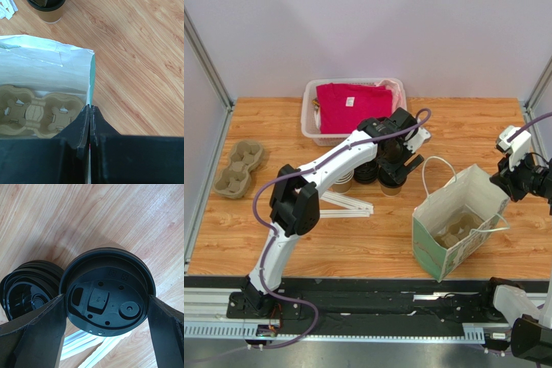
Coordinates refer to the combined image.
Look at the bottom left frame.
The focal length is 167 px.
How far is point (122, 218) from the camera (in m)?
0.21
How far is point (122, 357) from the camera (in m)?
0.31
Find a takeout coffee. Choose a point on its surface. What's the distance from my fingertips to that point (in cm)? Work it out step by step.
Where the fingertips would meet: at (107, 298), depth ≈ 14.9 cm
Takeout coffee: at (107, 295), depth ≈ 14.0 cm
Ahead = object depth − fingertip depth = 14.0 − 14.9 = -0.9 cm
Right of the fingertips ≈ 0.0 cm
Down from the fingertips ≈ -0.4 cm
Straight-line distance = √(ahead² + right² + down²) = √((-0.9)² + 0.0² + (-0.4)²) = 1.0 cm
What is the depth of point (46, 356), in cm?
9.7
